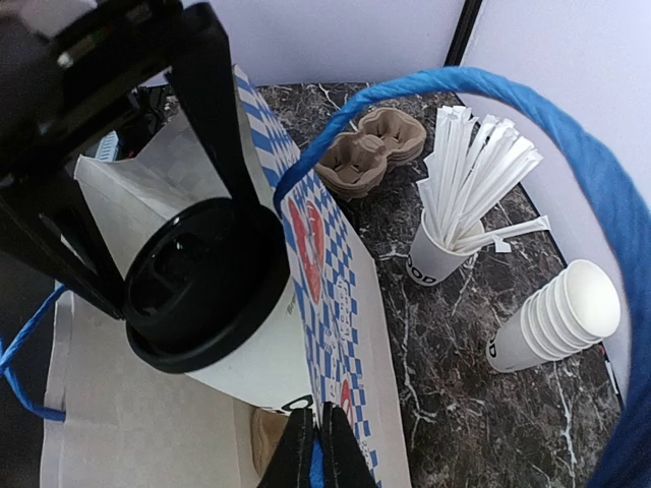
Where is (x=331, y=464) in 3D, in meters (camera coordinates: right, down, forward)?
(0.003, 0.047, 0.064)

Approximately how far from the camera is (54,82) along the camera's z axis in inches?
3.12

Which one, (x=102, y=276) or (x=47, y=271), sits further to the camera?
(x=102, y=276)

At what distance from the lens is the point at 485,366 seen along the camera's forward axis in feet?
1.396

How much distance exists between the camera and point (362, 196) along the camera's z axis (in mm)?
517

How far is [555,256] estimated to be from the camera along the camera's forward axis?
0.543m

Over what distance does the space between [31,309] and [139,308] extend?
17.59 inches

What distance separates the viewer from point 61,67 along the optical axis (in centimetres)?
7.8

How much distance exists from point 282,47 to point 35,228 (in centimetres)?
75.6

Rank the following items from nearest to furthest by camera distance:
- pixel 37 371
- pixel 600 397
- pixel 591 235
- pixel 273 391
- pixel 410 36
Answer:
pixel 273 391
pixel 37 371
pixel 600 397
pixel 591 235
pixel 410 36

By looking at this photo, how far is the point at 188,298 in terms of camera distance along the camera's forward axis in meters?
0.114

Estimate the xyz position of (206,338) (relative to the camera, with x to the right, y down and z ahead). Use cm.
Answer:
(-4.0, 3.4, 12.0)

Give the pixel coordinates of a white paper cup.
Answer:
(254, 351)

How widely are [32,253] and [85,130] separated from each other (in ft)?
0.183

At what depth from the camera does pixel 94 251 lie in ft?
0.450

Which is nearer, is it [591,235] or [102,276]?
[102,276]

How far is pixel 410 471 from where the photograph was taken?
34.6 cm

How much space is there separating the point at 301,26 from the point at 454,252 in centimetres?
60.0
